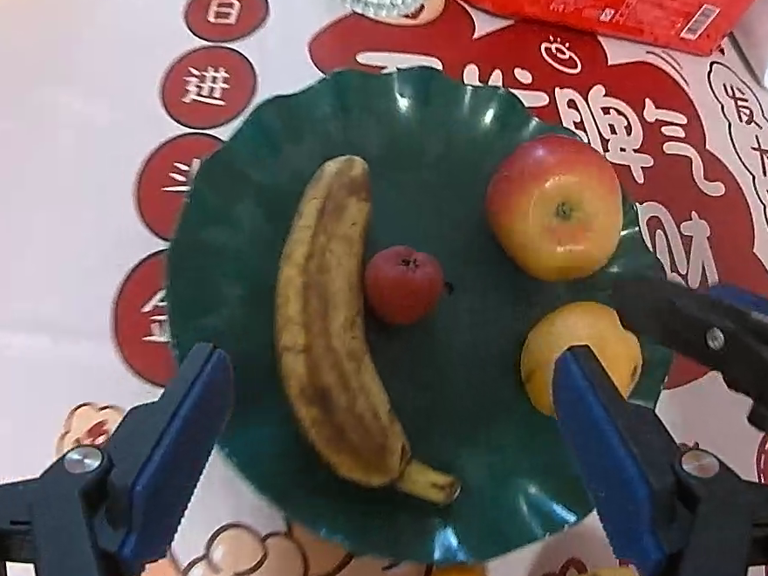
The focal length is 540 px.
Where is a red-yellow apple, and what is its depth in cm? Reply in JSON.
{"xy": [553, 206], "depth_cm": 23.2}
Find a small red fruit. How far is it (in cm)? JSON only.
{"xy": [402, 284], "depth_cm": 21.6}
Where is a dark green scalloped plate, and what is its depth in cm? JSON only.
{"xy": [423, 121], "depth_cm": 28.2}
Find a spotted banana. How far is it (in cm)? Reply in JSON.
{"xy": [322, 322], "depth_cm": 19.7}
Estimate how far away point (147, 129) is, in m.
0.265
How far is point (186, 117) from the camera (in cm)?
27.4
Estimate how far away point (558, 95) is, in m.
0.349
